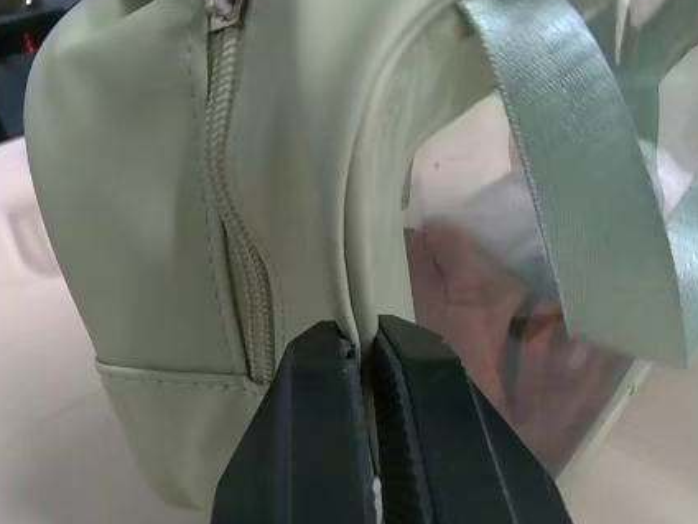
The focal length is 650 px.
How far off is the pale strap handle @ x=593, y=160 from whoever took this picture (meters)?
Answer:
0.114 m from the camera.
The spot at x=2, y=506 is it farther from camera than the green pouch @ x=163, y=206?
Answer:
yes
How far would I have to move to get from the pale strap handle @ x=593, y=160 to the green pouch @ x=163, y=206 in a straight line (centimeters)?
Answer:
About 8.1 cm.
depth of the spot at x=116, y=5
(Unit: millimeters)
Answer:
Somewhere near 131 mm.
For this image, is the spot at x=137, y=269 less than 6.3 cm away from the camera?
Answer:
no
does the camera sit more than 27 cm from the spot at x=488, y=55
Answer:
no
